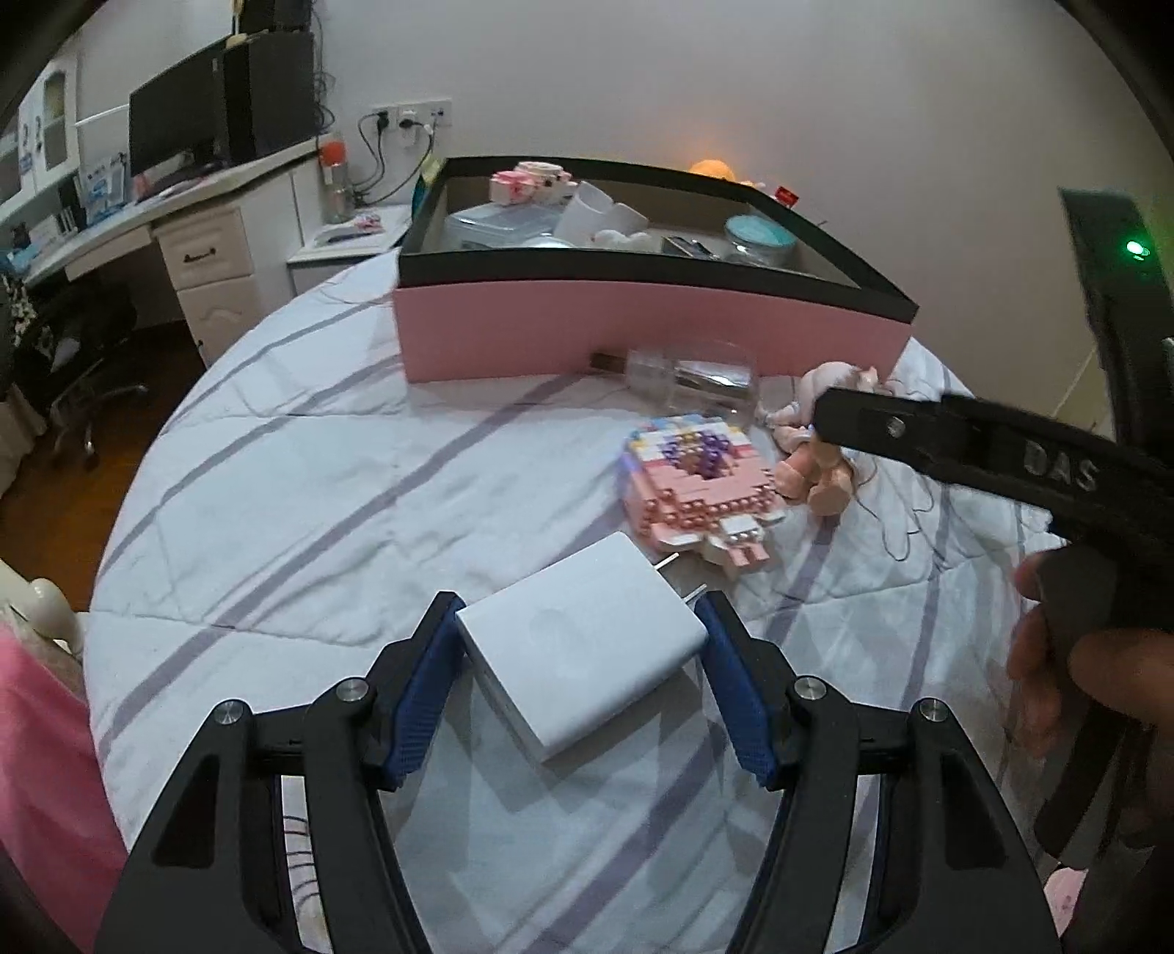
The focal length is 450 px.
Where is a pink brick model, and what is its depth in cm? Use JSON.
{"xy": [698, 488], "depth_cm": 13.2}
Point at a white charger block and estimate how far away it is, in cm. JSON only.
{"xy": [580, 637], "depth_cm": 9.6}
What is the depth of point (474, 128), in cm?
96.5
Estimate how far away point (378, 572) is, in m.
0.125
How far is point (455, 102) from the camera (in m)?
0.895
